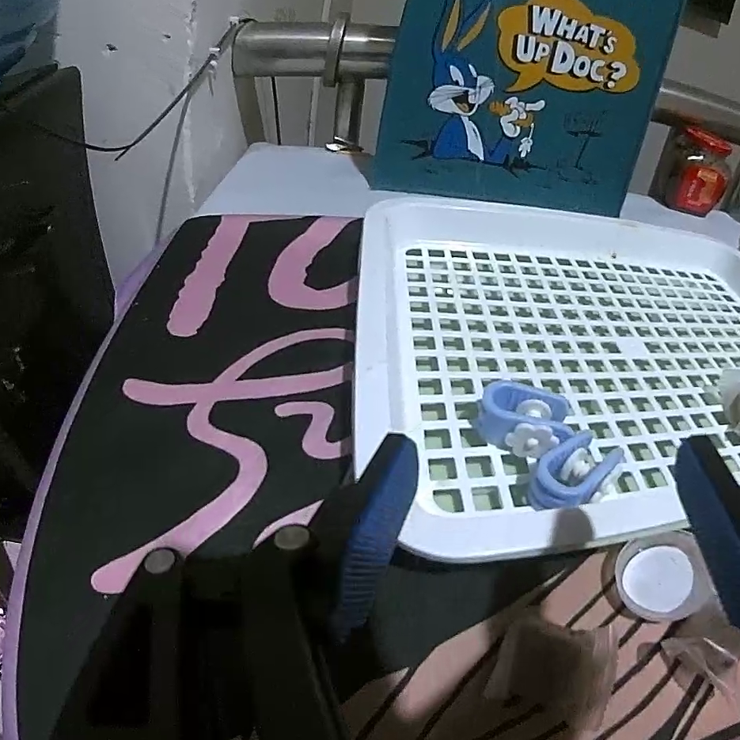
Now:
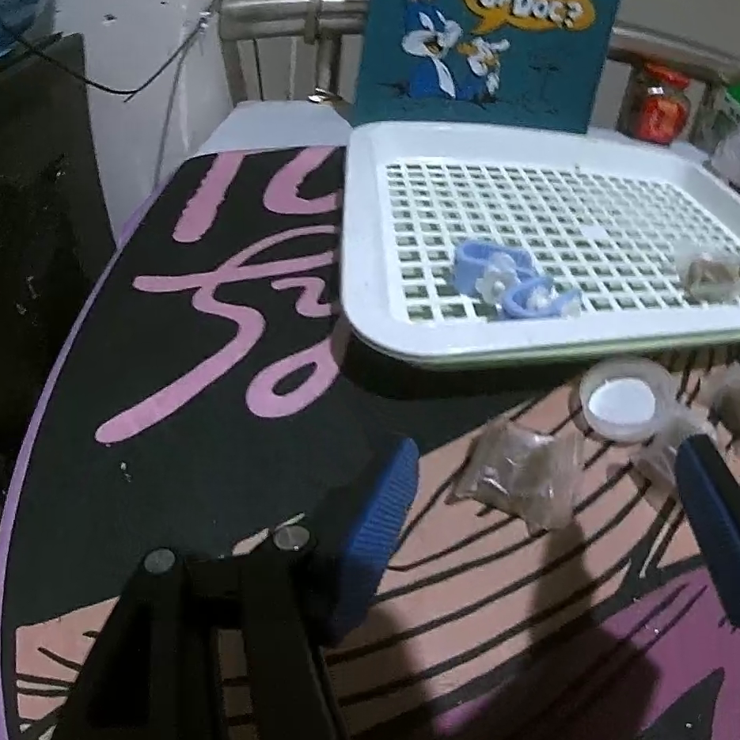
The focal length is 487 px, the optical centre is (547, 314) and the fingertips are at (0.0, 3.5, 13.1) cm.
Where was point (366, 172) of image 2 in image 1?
[383, 263]
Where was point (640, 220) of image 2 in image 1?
[681, 327]
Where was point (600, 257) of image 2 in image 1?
[638, 382]
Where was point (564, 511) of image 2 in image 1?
[593, 695]
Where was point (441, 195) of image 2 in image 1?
[466, 295]
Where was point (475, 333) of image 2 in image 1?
[506, 525]
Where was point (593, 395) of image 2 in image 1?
[627, 565]
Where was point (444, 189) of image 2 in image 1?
[469, 287]
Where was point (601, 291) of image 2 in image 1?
[640, 432]
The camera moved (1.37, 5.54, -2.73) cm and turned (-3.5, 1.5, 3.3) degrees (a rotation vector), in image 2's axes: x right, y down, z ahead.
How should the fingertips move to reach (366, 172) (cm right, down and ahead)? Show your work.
Same point in image 1: (383, 263)
Lens distortion: too large to triangulate
Depth ≈ 27.3 cm
Right of the camera ≈ -11.0 cm
Down from the camera ≈ -8.6 cm
Offset = (right, down, depth) - fingertips = (-11.0, -8.6, 27.3) - (0.0, 3.5, 13.1) = (-11.0, -12.1, 14.2) cm
Would the fingertips close on that exact spot? no
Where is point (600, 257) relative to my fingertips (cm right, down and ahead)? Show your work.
Same point in image 1: (638, 382)
Lens distortion: small
With the camera's turn undone = (638, 382) rotated by (3.5, -1.5, -3.3) degrees = (627, 347)
Shift in y = 347 - 257 = 90 px
Pixels from centre = 347 - 314 = 33 px
Depth = (focal length * move down - pixels from centre * move ahead) / shift = (487 * 5.54 - 33 * (-2.73)) / 90 = (2697.98 - (-90.09)) / 90 = 2788.07 / 90 = 31.0 cm
Right of the camera = (x - centre x) * depth / focal length = (600 - 547) * 31.0 / 487 = 3.4 cm
Down from the camera = (y - centre y) * depth / focal length = (257 - 314) * 31.0 / 487 = -3.6 cm
Offset = (right, down, depth) - fingertips = (3.4, -3.6, 31.0) - (0.0, 3.5, 13.1) = (3.4, -7.1, 17.9) cm
Would the fingertips close on that exact spot? no
